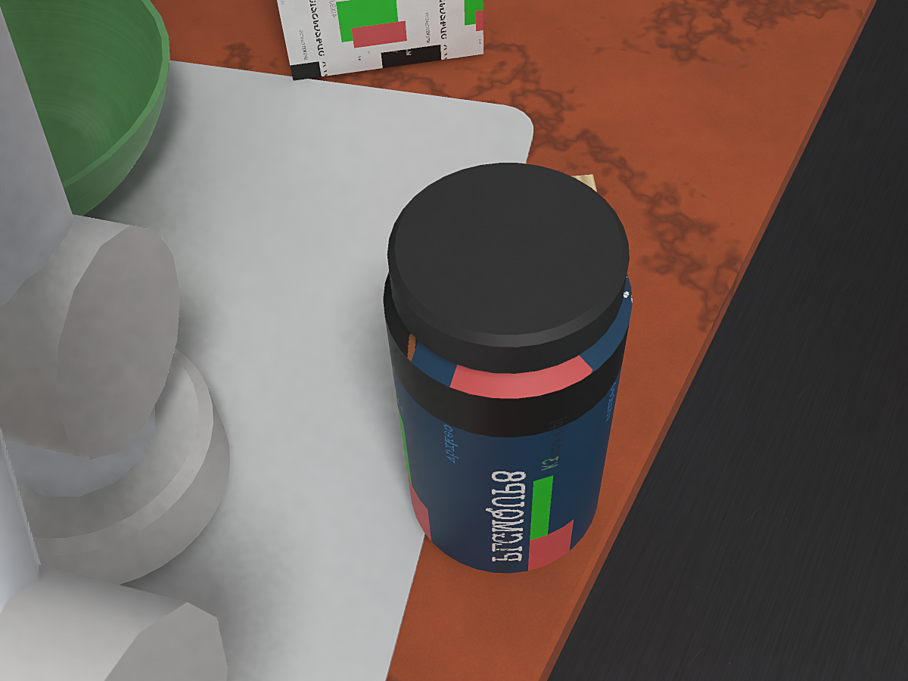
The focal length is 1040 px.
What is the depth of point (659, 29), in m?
0.51
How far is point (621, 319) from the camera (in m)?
0.26
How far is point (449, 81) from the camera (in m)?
0.49
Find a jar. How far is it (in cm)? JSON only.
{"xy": [506, 358], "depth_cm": 24.3}
